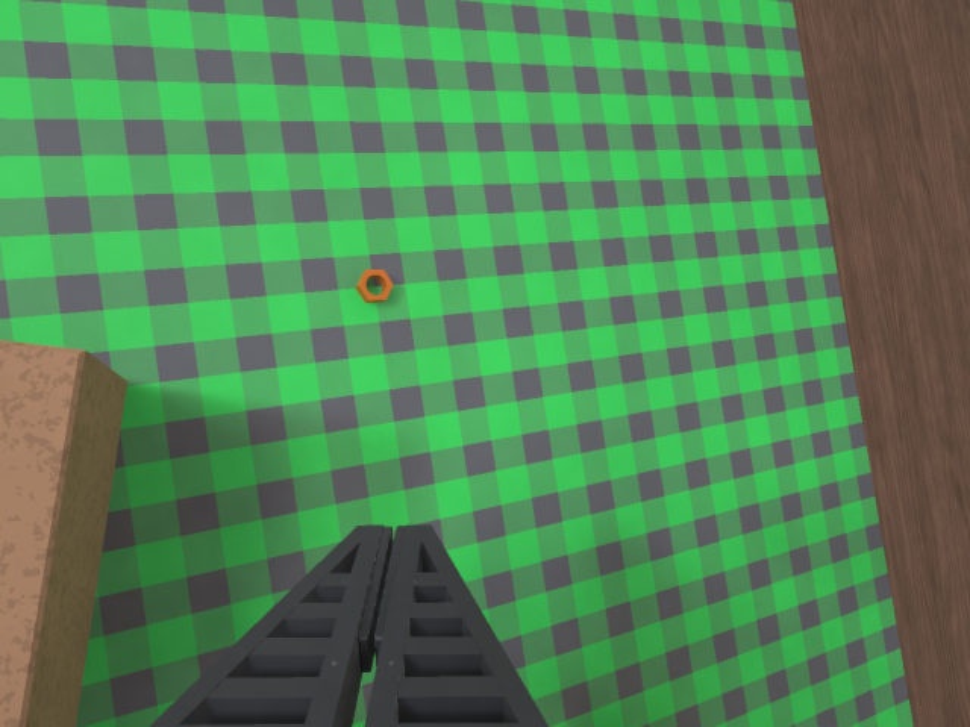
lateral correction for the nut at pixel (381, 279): 1.7 centimetres left.
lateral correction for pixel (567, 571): 4.4 centimetres right.
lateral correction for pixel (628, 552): 6.7 centimetres right.
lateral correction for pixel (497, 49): 2.1 centimetres right.
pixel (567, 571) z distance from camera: 24.2 centimetres.
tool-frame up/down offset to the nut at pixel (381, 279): 1.9 centimetres up.
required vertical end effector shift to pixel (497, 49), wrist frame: 8.9 centimetres up.
